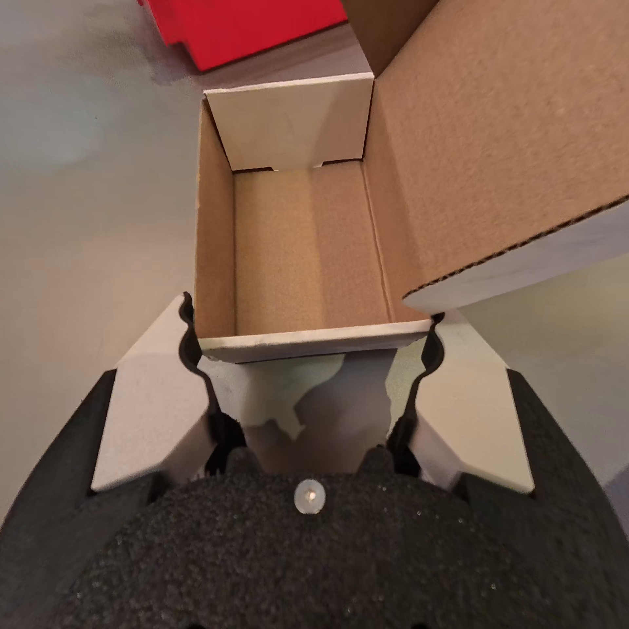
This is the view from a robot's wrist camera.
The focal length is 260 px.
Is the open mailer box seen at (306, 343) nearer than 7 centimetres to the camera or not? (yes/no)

No.

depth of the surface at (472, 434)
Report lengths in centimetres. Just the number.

6.4

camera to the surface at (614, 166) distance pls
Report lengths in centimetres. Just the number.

6.7

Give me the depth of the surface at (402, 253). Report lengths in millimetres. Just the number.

137

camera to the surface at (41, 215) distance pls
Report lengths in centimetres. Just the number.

19.4

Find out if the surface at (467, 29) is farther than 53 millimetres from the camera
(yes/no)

Yes.

